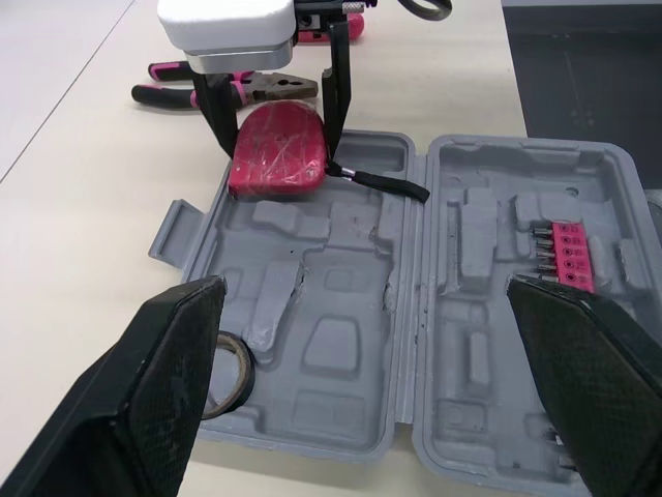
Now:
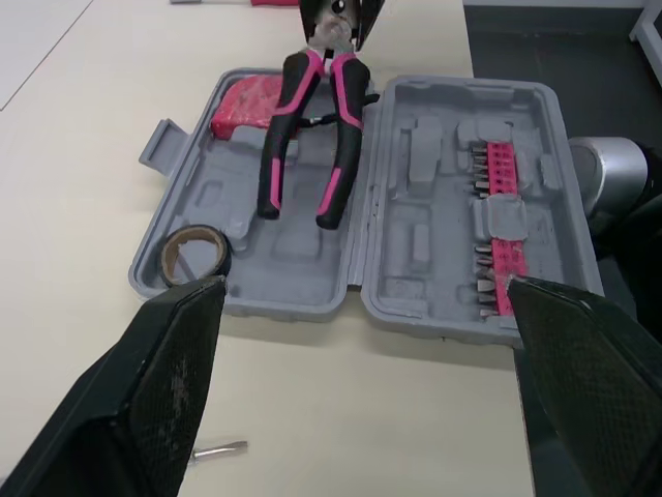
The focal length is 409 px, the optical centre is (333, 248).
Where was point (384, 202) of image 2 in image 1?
[434, 307]
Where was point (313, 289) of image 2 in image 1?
[352, 416]
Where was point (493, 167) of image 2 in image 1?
[563, 257]
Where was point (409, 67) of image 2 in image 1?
[450, 117]
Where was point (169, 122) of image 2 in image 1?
[182, 203]
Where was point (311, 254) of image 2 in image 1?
[348, 368]
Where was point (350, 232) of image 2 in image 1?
[394, 347]
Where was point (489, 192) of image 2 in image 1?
hidden
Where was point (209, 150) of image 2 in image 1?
[228, 228]
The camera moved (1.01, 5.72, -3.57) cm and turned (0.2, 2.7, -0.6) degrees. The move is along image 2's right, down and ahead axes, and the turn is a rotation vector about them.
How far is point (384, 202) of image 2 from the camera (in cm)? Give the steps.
In image 1: (434, 307)
Lens distortion: small
Corrected for the turn = (434, 307) rotated by (-0.2, -2.7, 0.6) degrees = (413, 309)
Parallax in y = 309 - 202 = 107 px
Pixels from centre = 309 - 248 = 61 px
Depth = (focal length * move down - pixels from centre * move ahead) / parallax = (409 * 5.72 - 61 * (-3.57)) / 107 = (2339.48 - (-217.77)) / 107 = 2557.25 / 107 = 23.9 cm
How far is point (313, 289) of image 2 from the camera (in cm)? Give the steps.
In image 1: (352, 416)
Lens distortion: small
Corrected for the turn = (352, 416) rotated by (-0.2, -2.7, 0.6) degrees = (331, 418)
Parallax in y = 418 - 289 = 129 px
Pixels from centre = 418 - 248 = 170 px
Depth = (focal length * move down - pixels from centre * move ahead) / parallax = (409 * 5.72 - 170 * (-3.57)) / 129 = (2339.48 - (-606.9)) / 129 = 2946.38 / 129 = 22.8 cm
